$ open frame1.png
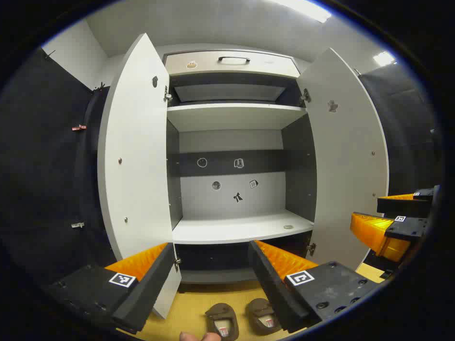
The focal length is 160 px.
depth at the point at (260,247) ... 12.7 cm
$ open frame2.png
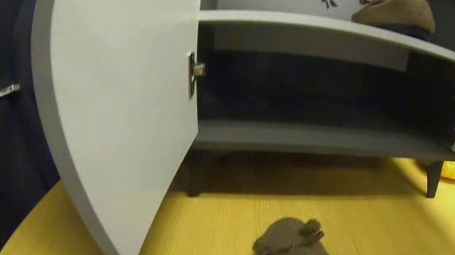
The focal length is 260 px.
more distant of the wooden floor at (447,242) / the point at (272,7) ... the point at (272,7)
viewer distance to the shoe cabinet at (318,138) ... 37.2 cm
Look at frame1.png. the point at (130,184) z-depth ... 20.6 cm
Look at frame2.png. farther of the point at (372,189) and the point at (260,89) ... the point at (260,89)
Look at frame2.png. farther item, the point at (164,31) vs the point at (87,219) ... the point at (164,31)
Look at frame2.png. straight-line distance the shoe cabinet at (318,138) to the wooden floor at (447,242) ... 30.9 cm
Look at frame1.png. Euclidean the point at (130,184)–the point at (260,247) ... 21.0 cm
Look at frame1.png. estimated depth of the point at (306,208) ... 51.4 cm
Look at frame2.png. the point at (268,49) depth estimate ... 58.9 cm
